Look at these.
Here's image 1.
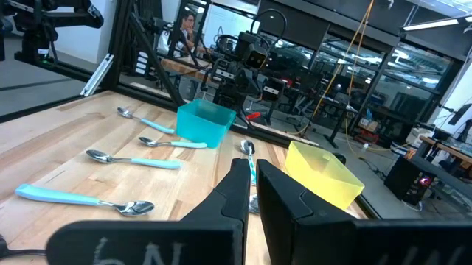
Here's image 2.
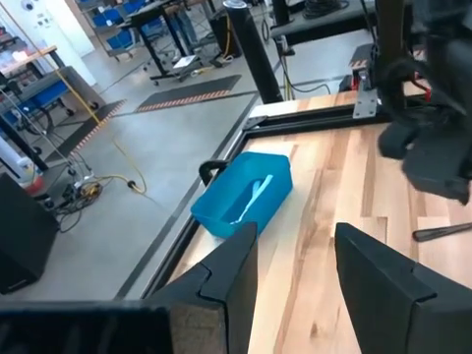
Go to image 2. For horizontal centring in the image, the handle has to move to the left.
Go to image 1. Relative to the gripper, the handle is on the left.
